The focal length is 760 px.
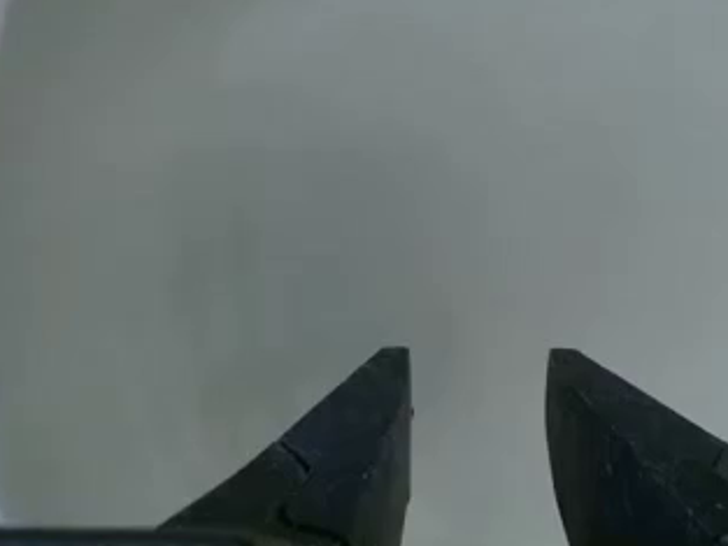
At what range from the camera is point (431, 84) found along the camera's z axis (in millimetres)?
139

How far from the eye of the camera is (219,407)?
13.5 cm

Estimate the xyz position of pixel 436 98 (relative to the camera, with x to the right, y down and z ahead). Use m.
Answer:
(0.014, -0.033, 0.141)

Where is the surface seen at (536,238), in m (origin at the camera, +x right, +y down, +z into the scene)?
(0.036, -0.007, 0.155)

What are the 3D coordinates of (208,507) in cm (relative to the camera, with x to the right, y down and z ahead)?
(-1.3, 1.9, 6.3)

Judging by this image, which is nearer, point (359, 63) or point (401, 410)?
point (401, 410)

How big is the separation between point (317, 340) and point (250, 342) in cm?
1.3

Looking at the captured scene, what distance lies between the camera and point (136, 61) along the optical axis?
0.11 metres

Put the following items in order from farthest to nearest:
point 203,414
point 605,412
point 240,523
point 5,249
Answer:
point 203,414
point 5,249
point 605,412
point 240,523

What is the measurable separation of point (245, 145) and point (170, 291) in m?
0.03

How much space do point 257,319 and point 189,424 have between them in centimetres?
2.1

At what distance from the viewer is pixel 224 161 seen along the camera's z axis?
0.13 metres

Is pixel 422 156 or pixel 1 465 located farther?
pixel 422 156

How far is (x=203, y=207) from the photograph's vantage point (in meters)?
0.13

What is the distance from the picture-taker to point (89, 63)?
10.7cm

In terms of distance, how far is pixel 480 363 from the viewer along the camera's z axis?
0.16m

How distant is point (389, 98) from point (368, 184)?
0.053 feet

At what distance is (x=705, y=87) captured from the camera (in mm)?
155

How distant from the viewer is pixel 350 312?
0.478 ft

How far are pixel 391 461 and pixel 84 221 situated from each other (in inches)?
2.45

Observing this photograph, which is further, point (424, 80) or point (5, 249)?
point (424, 80)

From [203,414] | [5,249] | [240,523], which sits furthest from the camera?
[203,414]

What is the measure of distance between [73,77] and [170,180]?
2.2 centimetres
